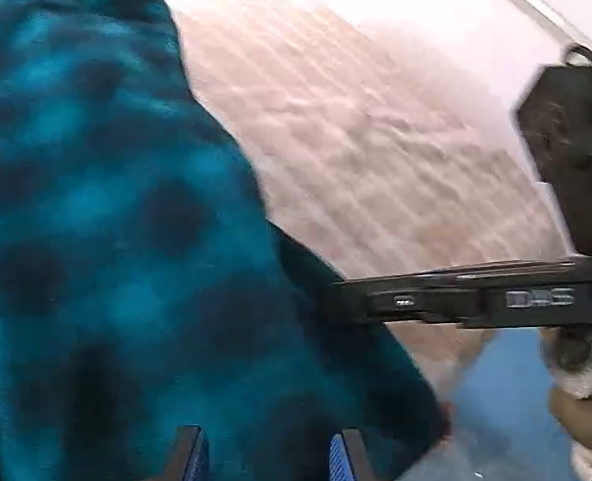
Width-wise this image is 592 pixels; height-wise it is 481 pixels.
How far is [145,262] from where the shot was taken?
0.615 ft

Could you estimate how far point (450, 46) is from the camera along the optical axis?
105.1 cm

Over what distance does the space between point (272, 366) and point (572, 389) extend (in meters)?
0.12

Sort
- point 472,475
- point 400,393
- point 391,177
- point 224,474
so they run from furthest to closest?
point 472,475
point 391,177
point 400,393
point 224,474

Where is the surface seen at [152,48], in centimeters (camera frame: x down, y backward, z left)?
(-13.1, -29.8, 9.2)

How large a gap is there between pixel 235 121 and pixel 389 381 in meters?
0.24

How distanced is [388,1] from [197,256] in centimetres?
115.1

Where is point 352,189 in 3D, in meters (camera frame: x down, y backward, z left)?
(-0.039, -0.365, -0.042)

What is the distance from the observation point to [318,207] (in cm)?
33.4

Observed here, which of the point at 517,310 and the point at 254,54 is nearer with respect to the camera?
the point at 517,310

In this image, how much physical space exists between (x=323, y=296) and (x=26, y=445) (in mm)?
141

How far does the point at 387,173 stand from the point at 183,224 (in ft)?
0.80

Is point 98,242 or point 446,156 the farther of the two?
point 446,156

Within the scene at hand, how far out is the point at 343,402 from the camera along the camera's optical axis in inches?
7.82

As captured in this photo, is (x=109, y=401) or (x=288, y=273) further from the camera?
(x=288, y=273)

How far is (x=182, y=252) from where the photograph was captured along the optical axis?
195mm

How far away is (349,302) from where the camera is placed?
213 millimetres

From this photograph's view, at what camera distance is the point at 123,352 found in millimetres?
163

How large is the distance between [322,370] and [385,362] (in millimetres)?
38

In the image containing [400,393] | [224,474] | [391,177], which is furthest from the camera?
[391,177]

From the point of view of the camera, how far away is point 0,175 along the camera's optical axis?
0.19 meters

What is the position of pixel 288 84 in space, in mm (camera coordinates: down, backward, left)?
(-151, -452, 5)

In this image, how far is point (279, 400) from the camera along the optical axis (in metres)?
0.18
